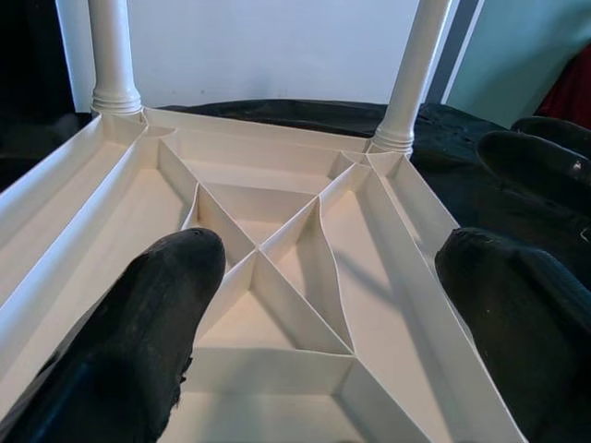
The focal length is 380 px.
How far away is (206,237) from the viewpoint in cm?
9.7

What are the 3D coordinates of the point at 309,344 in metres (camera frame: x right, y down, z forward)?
(0.005, 0.072, 0.215)

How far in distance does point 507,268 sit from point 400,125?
1.294 ft

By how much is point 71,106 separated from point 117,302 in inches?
23.02

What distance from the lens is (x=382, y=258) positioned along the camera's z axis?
32.4 centimetres

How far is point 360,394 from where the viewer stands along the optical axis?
0.19m

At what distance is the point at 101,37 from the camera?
1.237 feet

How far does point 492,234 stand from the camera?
0.292 ft

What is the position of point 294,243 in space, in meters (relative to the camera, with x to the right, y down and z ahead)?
(-0.006, 0.019, 0.303)

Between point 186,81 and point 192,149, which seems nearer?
point 192,149

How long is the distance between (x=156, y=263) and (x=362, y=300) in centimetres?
22.2

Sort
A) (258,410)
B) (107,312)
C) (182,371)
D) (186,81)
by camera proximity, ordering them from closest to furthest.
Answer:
(107,312)
(182,371)
(258,410)
(186,81)

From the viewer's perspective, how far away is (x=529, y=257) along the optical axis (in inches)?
2.89

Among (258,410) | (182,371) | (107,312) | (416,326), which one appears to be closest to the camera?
(107,312)

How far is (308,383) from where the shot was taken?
19.4 centimetres

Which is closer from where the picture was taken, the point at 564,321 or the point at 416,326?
the point at 564,321

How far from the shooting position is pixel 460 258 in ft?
0.31

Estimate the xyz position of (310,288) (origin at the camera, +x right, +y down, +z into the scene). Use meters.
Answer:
(0.006, 0.049, 0.269)

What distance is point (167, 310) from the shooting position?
7.0 cm

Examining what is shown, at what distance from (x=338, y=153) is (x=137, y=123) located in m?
0.22

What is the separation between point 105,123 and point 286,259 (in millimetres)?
260

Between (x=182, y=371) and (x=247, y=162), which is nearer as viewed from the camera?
(x=182, y=371)

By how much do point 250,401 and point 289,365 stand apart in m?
0.03
